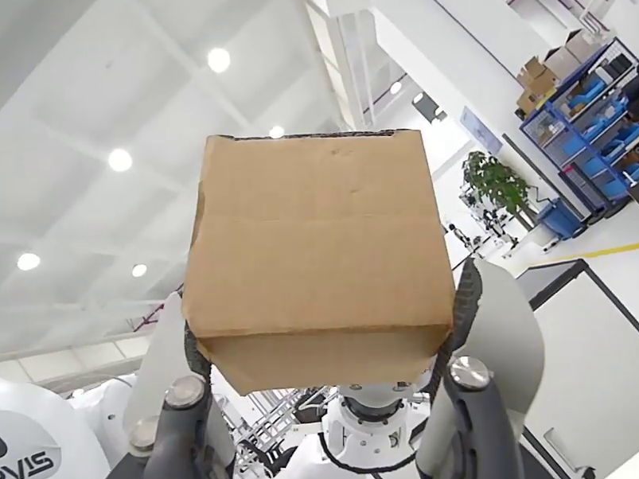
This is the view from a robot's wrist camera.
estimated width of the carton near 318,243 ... 0.077 m
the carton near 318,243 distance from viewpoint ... 0.118 m
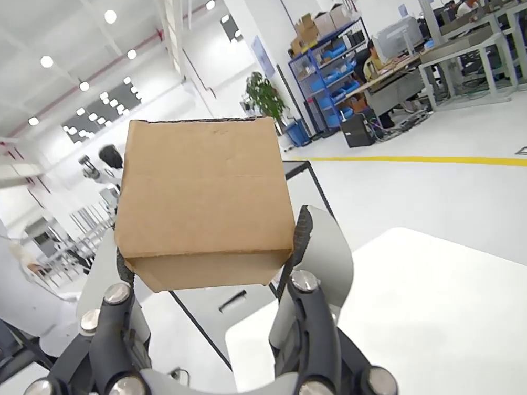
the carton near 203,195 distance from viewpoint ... 0.119 m
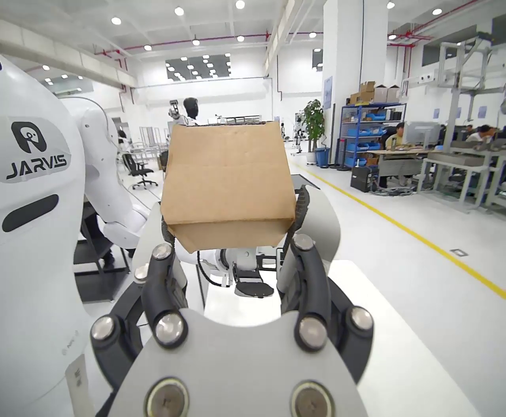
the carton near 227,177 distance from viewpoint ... 0.114 m
